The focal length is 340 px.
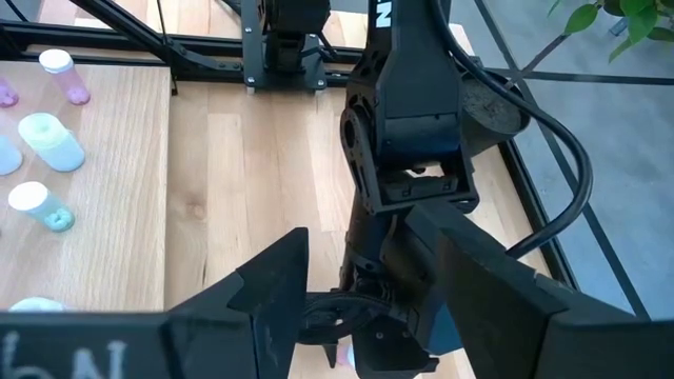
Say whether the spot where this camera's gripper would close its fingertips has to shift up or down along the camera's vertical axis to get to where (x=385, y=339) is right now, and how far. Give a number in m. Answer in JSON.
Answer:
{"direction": "down", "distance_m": 0.087}

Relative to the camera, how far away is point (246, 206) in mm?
441

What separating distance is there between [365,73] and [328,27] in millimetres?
480

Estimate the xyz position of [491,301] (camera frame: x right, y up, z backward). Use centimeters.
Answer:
(3.3, -2.5, -7.3)

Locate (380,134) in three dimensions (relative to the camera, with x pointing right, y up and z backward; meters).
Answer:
(0.025, 0.033, -0.206)

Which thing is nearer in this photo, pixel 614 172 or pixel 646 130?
pixel 614 172

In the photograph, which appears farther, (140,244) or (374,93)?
(140,244)

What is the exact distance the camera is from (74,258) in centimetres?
32.8

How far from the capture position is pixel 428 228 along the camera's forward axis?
0.618ft

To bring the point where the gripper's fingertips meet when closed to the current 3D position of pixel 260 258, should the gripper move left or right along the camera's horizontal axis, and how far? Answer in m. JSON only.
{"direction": "left", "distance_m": 0.030}

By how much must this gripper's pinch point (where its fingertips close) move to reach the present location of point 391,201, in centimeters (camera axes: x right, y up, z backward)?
(2.2, 1.0, -10.1)

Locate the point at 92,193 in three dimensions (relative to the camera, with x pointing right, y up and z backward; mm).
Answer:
(-267, -6, -359)

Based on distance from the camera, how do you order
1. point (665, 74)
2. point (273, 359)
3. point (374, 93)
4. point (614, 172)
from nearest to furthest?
point (273, 359), point (374, 93), point (614, 172), point (665, 74)

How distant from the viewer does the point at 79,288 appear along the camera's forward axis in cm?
31.8

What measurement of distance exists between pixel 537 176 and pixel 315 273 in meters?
1.82

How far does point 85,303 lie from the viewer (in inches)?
12.34

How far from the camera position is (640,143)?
218.5 cm

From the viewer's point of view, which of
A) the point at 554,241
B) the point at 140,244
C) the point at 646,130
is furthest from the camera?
the point at 646,130

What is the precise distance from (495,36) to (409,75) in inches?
103.44

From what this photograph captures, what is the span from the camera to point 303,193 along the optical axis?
469 mm

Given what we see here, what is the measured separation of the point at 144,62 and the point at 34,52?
0.15 meters

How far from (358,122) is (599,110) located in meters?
2.73

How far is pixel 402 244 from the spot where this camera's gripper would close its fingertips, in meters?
0.10

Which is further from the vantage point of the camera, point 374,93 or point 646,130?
point 646,130

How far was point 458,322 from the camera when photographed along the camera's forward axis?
0.290 ft

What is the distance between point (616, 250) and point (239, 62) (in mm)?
2069

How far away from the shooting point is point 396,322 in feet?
0.78
